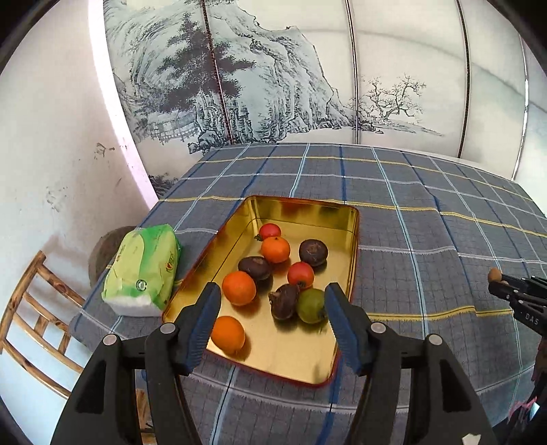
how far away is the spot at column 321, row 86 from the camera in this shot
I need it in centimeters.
around 60.5 centimeters
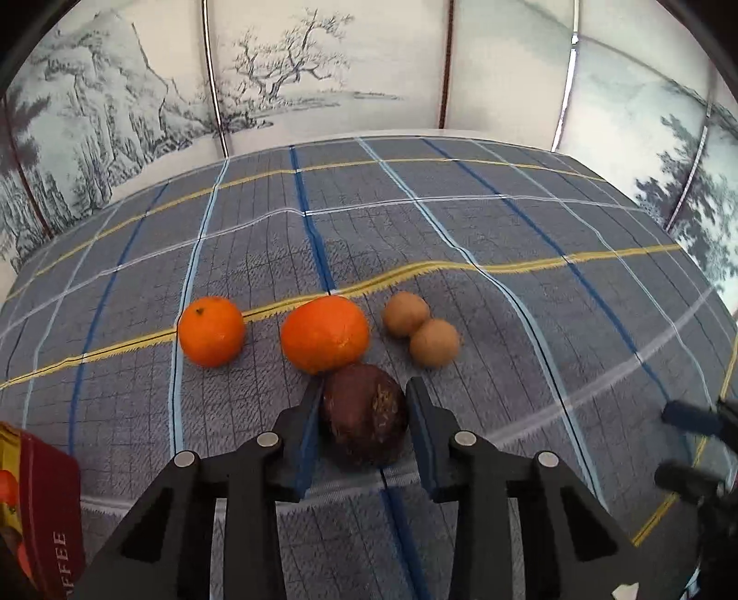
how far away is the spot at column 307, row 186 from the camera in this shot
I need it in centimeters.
around 27.5 centimeters
